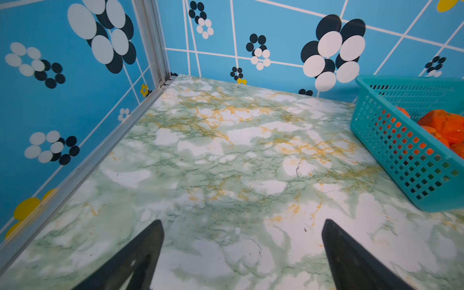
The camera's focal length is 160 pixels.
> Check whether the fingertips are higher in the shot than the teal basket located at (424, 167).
no
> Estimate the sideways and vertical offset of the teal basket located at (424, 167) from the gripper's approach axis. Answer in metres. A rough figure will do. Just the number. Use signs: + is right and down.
(0.28, 0.06)
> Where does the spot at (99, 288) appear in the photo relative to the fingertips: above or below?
below
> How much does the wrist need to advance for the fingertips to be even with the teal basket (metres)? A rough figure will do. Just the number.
0.14
